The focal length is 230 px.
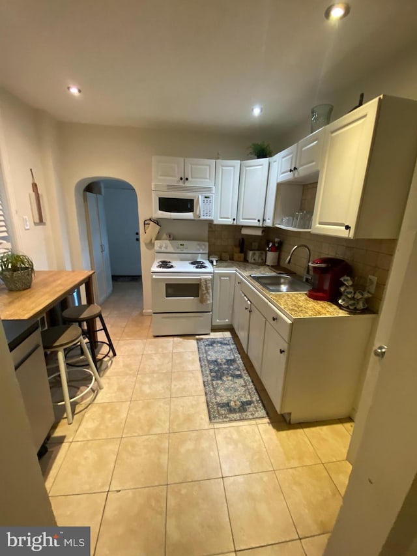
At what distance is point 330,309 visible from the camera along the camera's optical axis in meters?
1.63

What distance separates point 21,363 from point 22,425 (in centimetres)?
63

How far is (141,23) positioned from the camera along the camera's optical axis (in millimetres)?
1302

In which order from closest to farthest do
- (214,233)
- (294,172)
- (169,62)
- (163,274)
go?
(169,62), (294,172), (163,274), (214,233)

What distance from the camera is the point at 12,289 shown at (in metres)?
1.69

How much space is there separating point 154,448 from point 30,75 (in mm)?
3053

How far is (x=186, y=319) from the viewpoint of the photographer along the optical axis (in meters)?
2.88

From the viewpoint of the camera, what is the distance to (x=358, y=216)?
1.36 metres

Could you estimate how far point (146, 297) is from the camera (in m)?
3.49

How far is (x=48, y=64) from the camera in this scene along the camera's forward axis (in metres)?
1.69

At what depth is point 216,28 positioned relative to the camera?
4.33ft

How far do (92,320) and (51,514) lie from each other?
1643 millimetres

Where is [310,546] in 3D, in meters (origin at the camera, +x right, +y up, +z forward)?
(0.50, -1.32, 1.11)

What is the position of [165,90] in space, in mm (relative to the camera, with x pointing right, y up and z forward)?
(-383, 1676, 2018)

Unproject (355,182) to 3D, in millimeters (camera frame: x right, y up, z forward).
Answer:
(902, 588, 1381)

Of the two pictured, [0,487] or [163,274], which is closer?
[0,487]

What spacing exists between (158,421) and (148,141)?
3.16 m

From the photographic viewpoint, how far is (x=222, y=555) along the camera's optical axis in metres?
1.06

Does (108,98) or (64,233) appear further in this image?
(64,233)

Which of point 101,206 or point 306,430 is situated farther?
point 101,206

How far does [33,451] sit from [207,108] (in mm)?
2875

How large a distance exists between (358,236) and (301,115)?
1777 mm

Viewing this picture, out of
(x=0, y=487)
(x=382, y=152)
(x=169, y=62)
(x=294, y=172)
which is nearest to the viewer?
(x=0, y=487)
